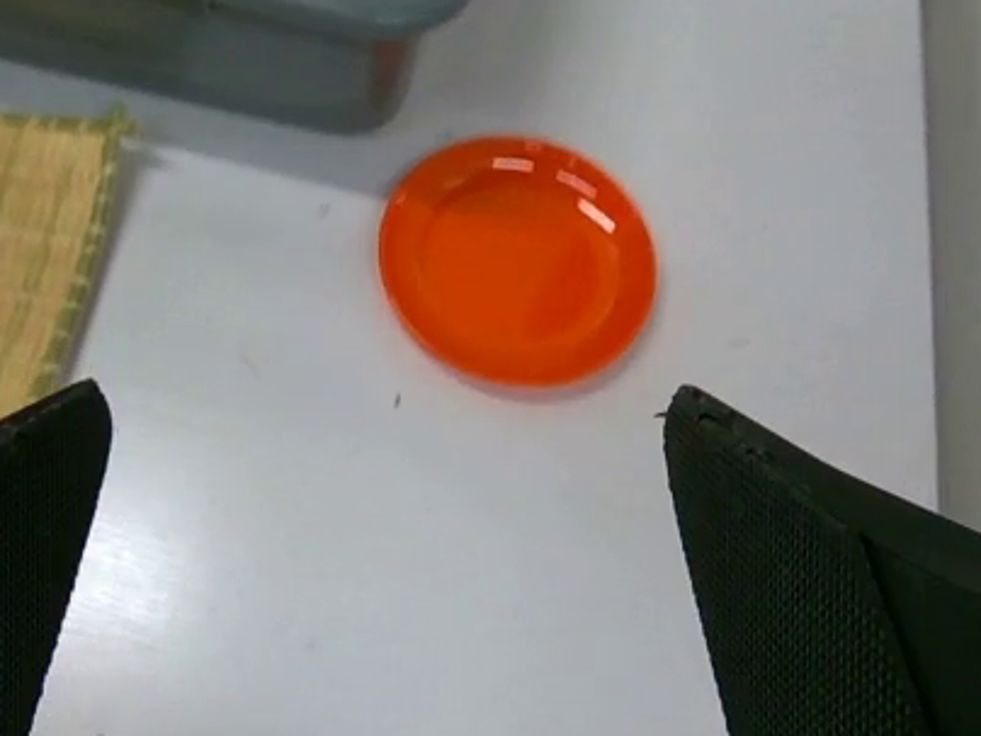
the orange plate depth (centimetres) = 52.3
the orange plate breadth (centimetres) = 15.2
